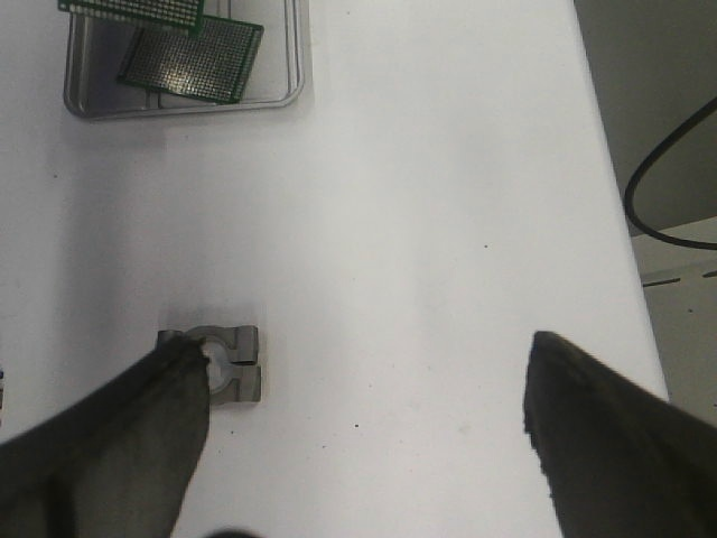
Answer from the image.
Prompt: From where the camera stands, is the point at (x=17, y=490) or the point at (x=360, y=226) closer? Format: JSON
Response: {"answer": "point at (x=17, y=490)"}

Prompt: Next: depth of the point at (x=329, y=373) minus depth of the point at (x=604, y=471). [cm] Format: JSON
Response: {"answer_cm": 21.4}

Prompt: Need depth of the point at (x=431, y=101) from the camera. [cm] Format: JSON
Response: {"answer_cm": 34.0}

